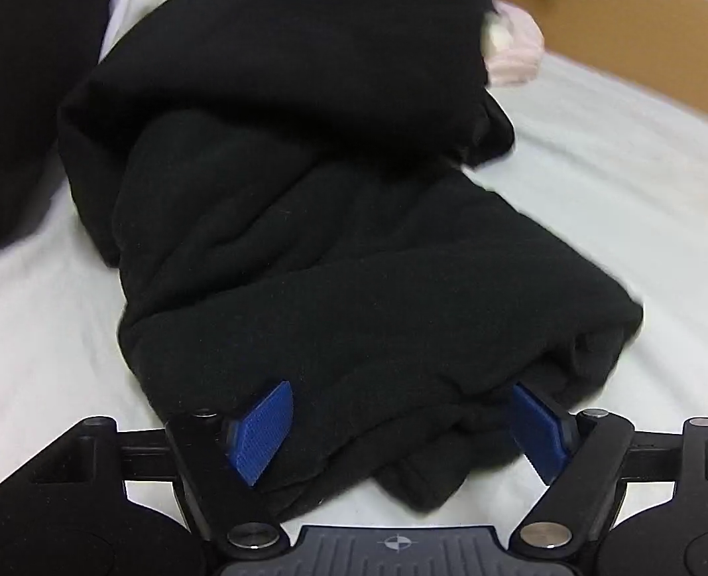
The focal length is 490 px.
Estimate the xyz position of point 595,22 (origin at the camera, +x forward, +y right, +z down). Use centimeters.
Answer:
(80.7, 46.6, -53.6)

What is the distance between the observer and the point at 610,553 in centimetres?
5.0

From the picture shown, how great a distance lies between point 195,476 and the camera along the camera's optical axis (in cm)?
7.7

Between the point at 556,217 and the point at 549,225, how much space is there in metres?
0.016

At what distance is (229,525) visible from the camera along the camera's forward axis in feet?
0.207

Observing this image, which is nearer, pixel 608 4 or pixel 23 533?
pixel 23 533

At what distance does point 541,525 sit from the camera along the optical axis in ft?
0.195

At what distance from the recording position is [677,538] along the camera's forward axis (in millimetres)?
50

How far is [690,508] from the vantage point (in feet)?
0.180

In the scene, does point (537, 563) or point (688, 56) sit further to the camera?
point (688, 56)

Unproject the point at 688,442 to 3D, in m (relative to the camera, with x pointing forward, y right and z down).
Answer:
(0.075, 0.062, 0.030)

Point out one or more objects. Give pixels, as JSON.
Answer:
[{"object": "bundled black garment", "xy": [308, 234]}, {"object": "white bed sheet", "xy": [706, 247]}]

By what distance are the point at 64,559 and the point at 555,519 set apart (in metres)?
0.067

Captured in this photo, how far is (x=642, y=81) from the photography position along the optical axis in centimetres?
78.3

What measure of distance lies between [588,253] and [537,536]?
28.3 centimetres

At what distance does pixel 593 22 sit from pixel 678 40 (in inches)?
7.20

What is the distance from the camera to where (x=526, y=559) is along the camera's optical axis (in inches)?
2.11
